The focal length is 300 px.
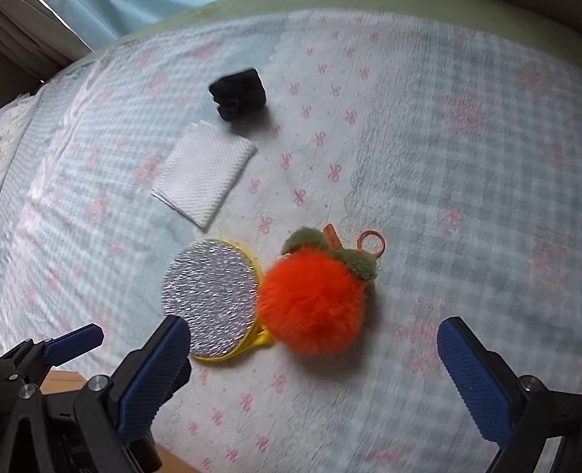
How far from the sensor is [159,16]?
0.720m

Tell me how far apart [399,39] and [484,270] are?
0.264 meters

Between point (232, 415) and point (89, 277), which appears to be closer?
point (232, 415)

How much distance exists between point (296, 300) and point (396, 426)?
129 mm

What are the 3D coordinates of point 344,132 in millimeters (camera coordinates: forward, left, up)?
(259, -49, 97)

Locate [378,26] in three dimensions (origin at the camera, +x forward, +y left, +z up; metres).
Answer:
(0.277, -0.100, 0.254)

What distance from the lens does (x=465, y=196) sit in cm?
20.9

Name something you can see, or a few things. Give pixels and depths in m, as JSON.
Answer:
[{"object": "orange pom-pom", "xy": [311, 298], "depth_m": 0.172}]

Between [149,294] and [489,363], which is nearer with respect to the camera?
[489,363]

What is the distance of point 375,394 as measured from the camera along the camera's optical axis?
0.193 meters

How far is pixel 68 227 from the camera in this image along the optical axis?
0.377 metres

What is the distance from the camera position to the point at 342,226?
0.778 feet

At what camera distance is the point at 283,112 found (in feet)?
0.943

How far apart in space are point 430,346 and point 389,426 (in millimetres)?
70

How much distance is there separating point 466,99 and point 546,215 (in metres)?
0.134

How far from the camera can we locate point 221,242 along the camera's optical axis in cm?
25.9

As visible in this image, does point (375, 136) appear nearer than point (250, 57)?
Yes

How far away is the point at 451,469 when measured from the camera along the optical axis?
15.1 centimetres
